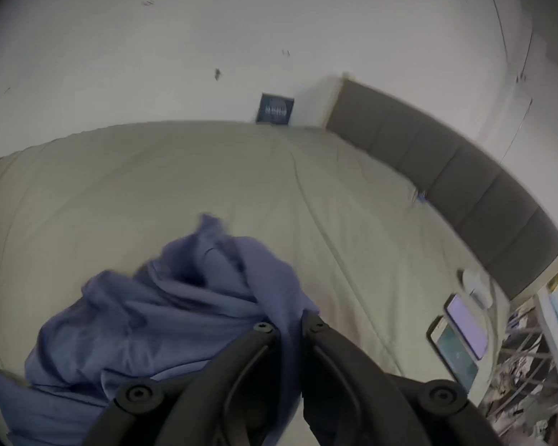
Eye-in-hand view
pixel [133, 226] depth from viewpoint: 9 inches.
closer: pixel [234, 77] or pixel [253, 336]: Pixel [253, 336].
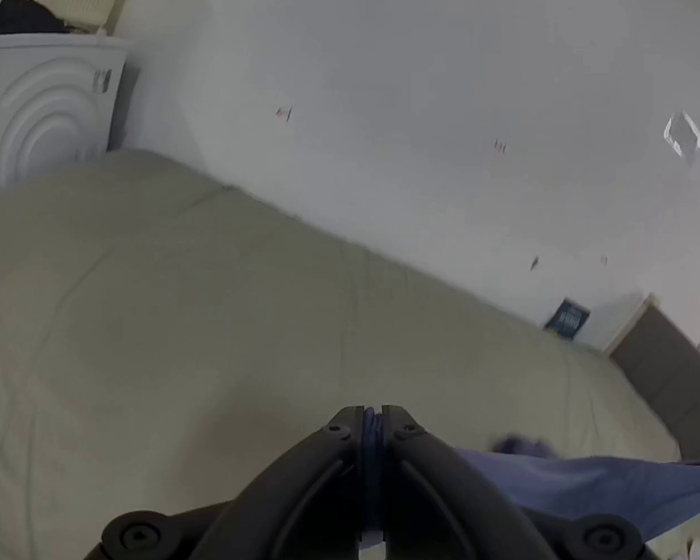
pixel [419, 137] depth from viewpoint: 36 inches.
